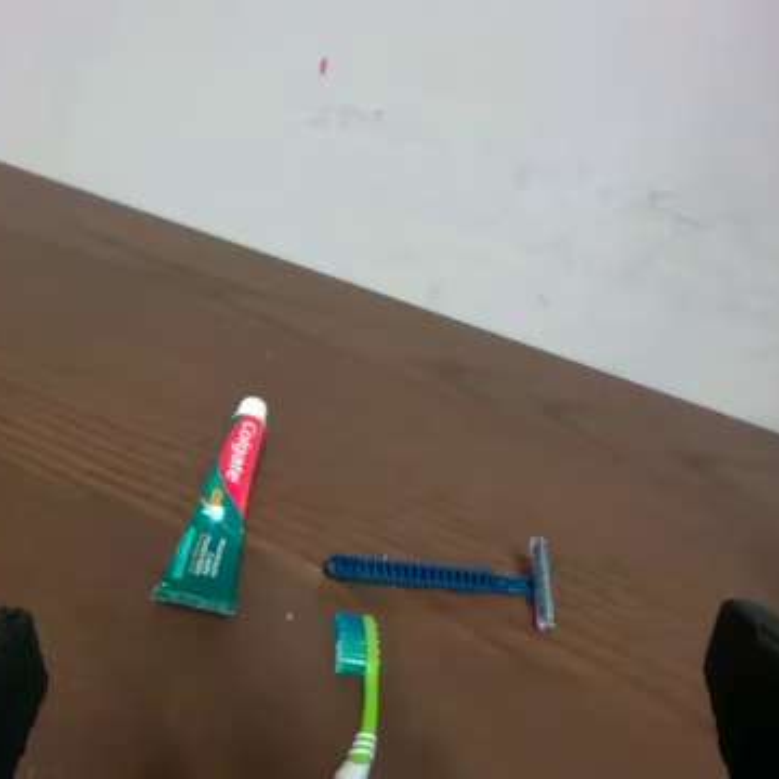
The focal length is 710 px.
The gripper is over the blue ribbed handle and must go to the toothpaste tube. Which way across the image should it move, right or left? Left
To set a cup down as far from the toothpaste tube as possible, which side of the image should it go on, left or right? Right
